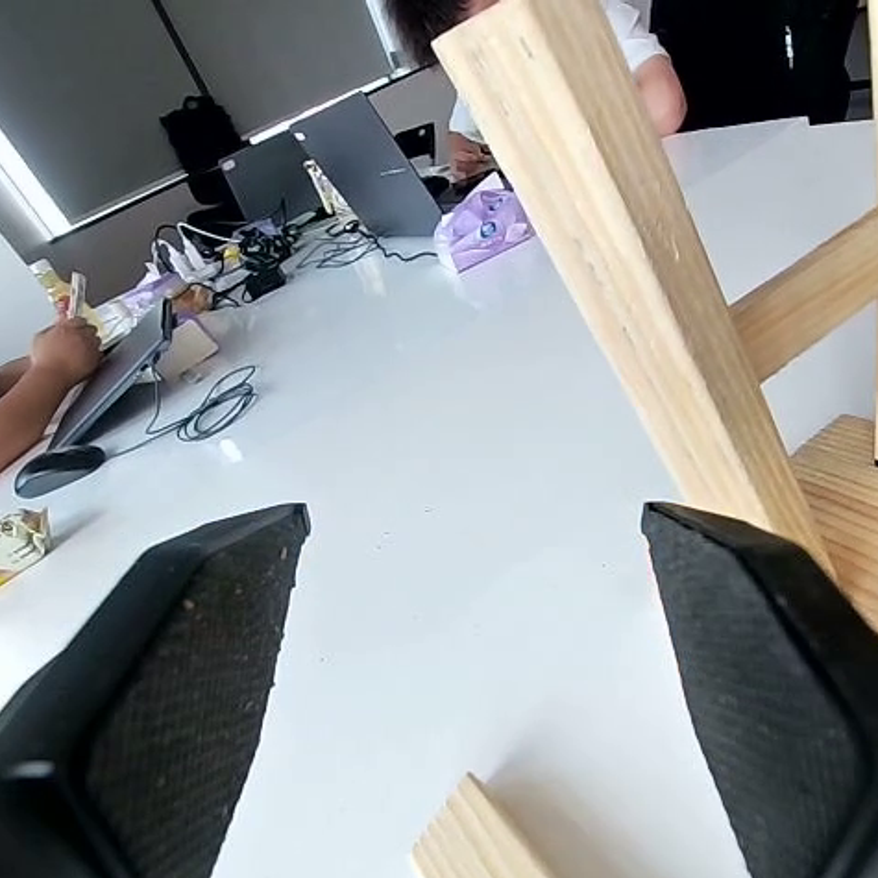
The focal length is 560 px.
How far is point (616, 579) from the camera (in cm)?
28.2
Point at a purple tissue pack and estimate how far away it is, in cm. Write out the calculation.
Location: (487, 226)
Edges: (466, 201), (493, 255)
Apparent size = √((493 - 466)² + (255 - 201)²) = 60 px
Physical size ≈ 7.7 cm
Distance = focal length × physical size / apparent size = 560 × 7.7 / 60 = 71.9 cm
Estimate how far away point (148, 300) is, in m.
1.210
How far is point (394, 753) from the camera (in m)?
0.250
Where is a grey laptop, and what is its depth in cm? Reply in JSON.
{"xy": [352, 143], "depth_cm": 85.3}
